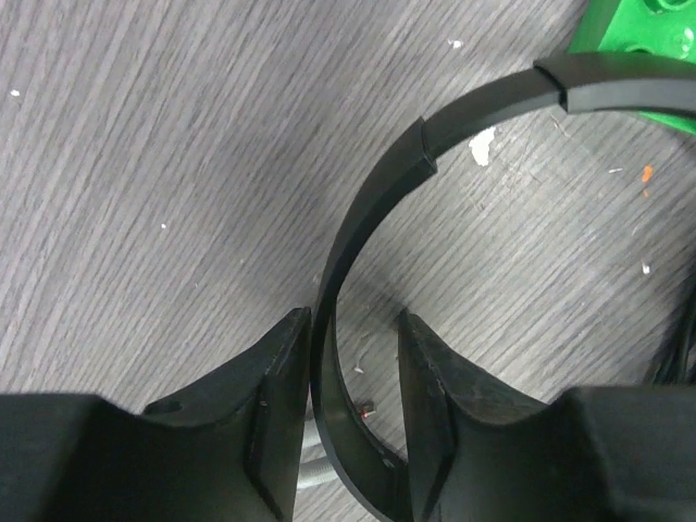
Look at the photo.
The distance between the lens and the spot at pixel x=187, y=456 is 5 centimetres.
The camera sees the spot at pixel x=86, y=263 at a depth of 15 centimetres.
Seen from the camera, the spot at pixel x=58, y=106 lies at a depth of 13 centimetres.
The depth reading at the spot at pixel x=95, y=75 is 13 centimetres.
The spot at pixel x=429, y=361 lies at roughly 9 centimetres from the camera.
